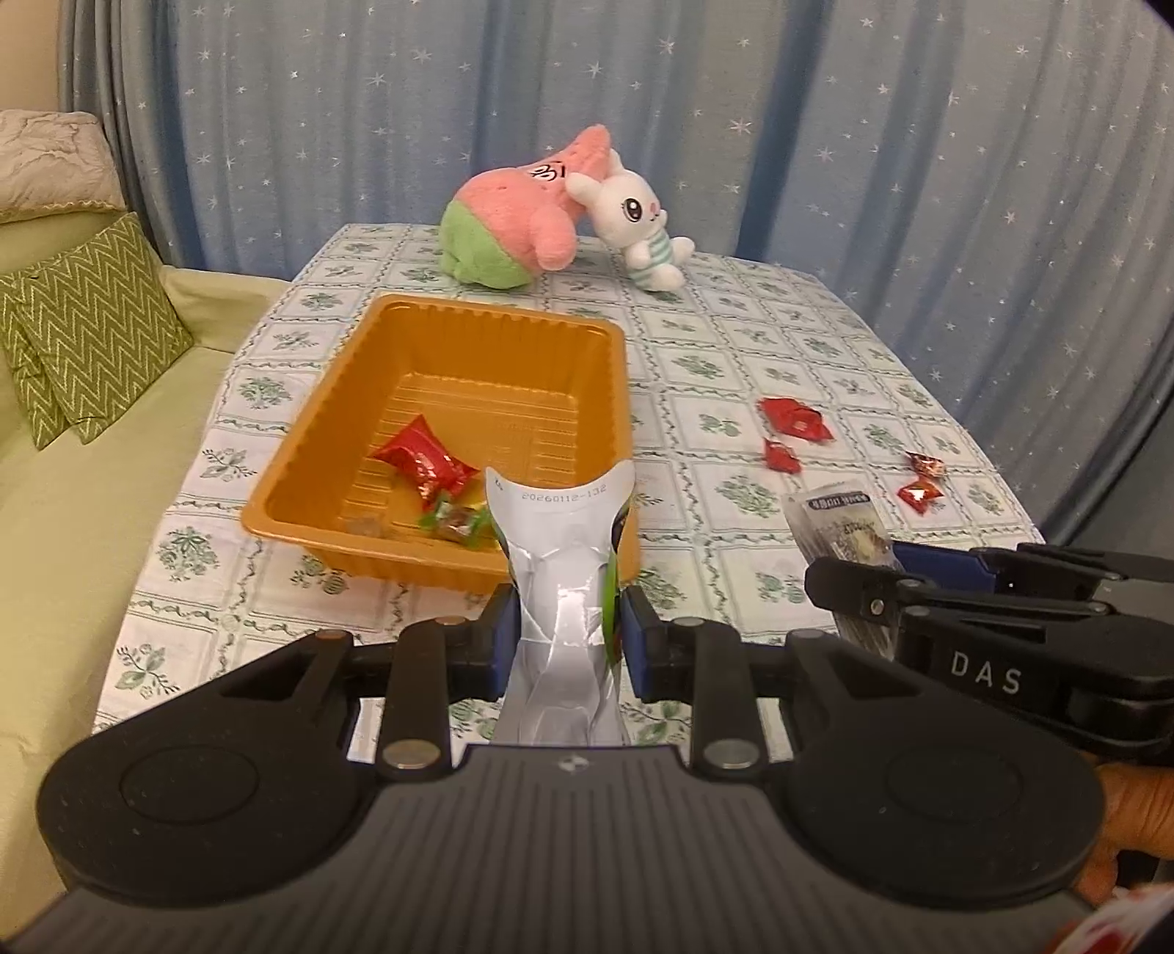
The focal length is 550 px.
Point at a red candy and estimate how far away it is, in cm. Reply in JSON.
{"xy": [413, 452], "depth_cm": 35.0}
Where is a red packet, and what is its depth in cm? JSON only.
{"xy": [780, 459], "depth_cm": 43.4}
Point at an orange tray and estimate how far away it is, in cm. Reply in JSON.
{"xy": [519, 392], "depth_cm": 47.1}
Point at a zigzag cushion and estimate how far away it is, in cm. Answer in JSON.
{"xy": [119, 312], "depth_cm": 79.3}
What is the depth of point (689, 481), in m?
0.419
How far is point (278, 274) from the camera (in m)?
1.085
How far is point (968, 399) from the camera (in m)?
0.943
